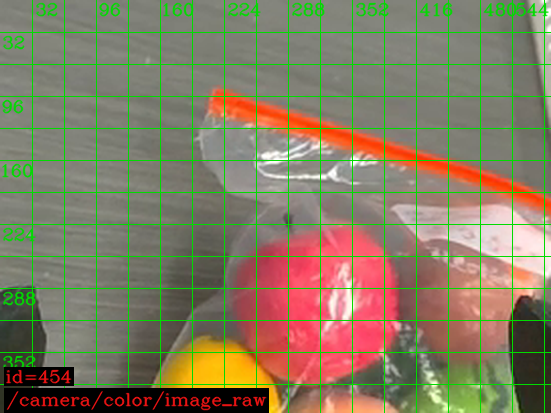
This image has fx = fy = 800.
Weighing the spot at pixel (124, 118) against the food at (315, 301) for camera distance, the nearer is the food at (315, 301).
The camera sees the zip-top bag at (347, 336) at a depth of 35.6 cm.
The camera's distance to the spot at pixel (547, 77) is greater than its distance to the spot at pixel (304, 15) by 9.0 cm.
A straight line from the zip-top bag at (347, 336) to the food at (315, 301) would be 2.3 cm long.
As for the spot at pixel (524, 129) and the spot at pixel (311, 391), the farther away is the spot at pixel (524, 129).
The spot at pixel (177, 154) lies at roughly 46.9 cm from the camera.
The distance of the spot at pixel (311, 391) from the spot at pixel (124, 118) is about 19.6 cm.
